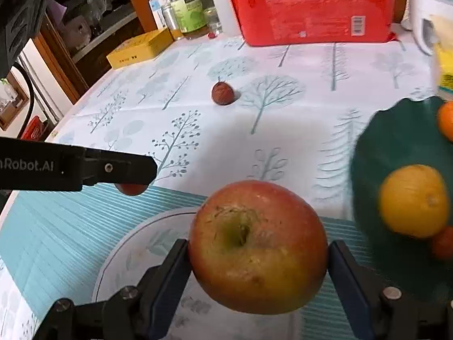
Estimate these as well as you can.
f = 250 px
Q: To slide the dark green scalloped plate near 401,135 away from the centre of the photo, which side of it should you push on, left or right?
A: left
Q: Cropping away the half of the image without the part of the dark green scalloped plate near 401,135, which half would be kept, left or right?
A: right
